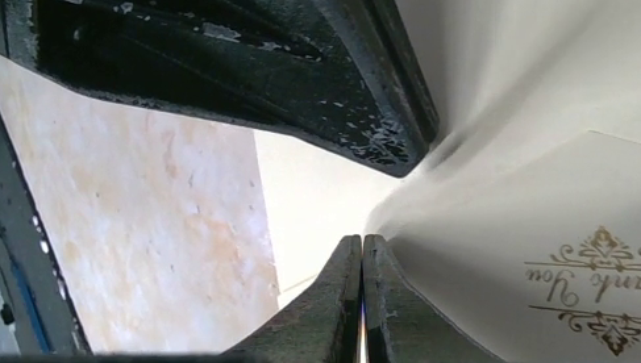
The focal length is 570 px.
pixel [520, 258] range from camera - 12.1 cm
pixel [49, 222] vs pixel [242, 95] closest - pixel [242, 95]
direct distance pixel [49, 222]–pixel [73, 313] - 5.8 cm
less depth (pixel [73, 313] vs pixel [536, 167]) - pixel [536, 167]
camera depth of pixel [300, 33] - 10.7 cm
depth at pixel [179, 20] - 10.7 cm
